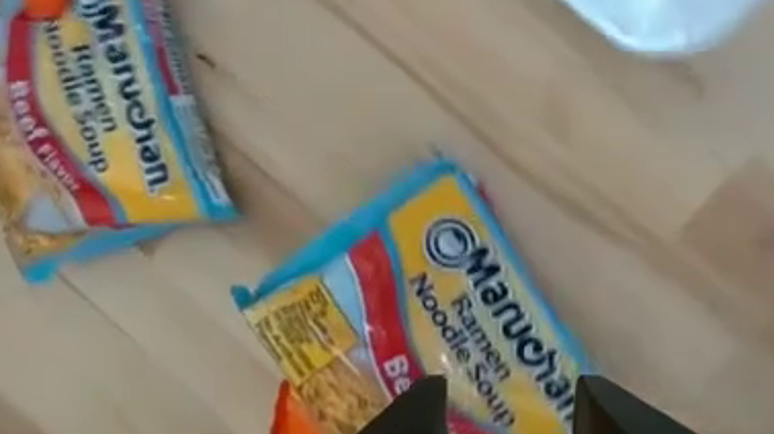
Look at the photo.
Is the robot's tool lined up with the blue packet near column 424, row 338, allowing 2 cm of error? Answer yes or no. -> no
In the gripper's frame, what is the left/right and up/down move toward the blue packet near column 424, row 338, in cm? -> left: 2.2 cm, down: 5.3 cm
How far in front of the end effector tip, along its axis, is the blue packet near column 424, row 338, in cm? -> approx. 14.4 cm
